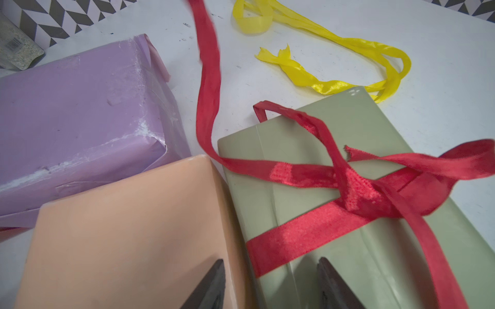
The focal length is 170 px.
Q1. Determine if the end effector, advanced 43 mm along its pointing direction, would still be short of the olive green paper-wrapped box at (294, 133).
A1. Yes.

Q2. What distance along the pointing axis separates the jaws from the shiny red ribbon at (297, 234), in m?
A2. 0.008 m.

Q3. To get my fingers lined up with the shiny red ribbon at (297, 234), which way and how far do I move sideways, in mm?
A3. Right by 22 mm.

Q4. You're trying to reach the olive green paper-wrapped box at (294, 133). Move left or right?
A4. Right.

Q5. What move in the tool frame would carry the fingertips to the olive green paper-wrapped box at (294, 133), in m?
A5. Right by 0.028 m, up by 0.046 m and forward by 0.064 m.

